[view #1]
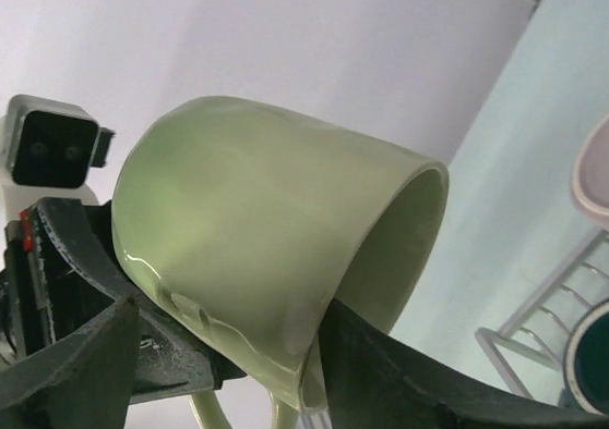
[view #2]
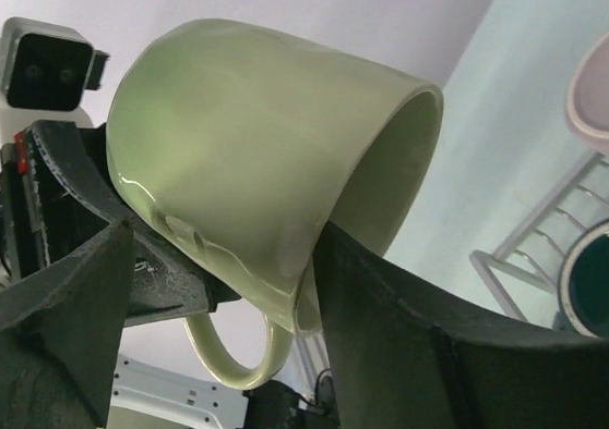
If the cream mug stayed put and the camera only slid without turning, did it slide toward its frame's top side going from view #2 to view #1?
yes
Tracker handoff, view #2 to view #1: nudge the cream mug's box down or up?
down
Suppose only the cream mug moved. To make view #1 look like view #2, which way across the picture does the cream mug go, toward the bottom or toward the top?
toward the top
